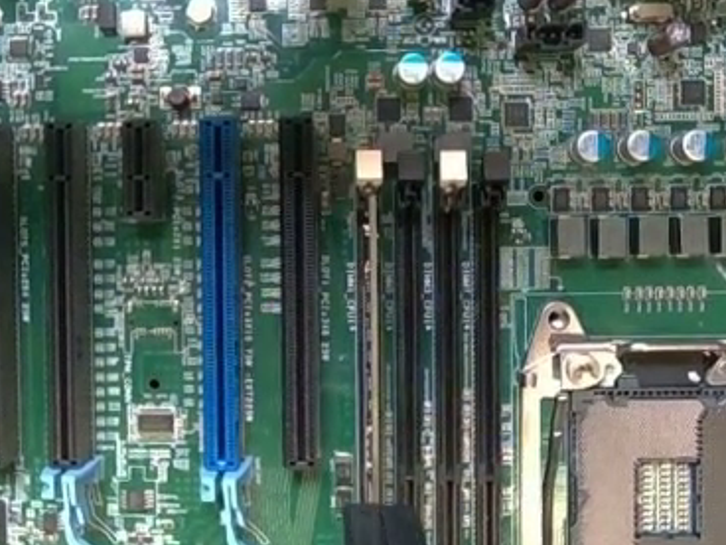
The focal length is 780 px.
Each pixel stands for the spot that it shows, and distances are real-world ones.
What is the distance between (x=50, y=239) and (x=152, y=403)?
0.171 feet

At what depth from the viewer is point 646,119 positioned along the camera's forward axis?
0.679 feet

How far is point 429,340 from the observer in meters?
0.21

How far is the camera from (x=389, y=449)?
0.21m

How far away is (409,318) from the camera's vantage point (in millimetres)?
207

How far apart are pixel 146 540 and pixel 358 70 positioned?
0.456ft

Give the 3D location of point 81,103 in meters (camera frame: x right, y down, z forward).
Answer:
(-0.076, -0.046, 0.204)

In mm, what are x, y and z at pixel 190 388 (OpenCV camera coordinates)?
(-47, 31, 209)

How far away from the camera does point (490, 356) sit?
208mm

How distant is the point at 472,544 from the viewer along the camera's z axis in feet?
0.69

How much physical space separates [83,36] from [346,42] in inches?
2.79

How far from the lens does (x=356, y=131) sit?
206mm

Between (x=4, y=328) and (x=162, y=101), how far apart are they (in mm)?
74

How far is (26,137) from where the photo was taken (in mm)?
204

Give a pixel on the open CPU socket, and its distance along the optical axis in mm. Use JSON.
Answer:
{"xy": [669, 486], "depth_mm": 211}
